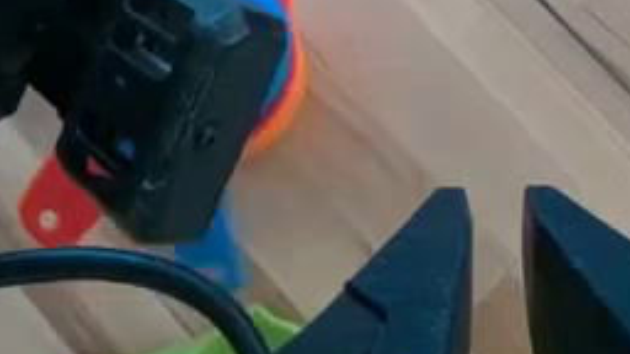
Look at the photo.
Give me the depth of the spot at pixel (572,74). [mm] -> 371
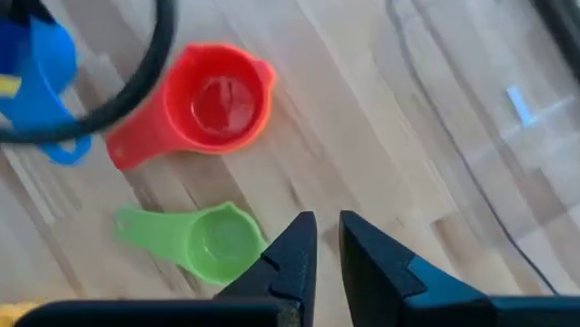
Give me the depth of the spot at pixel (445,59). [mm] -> 320
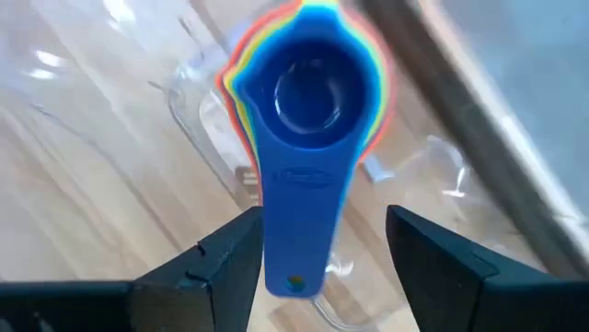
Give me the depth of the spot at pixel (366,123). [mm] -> 131
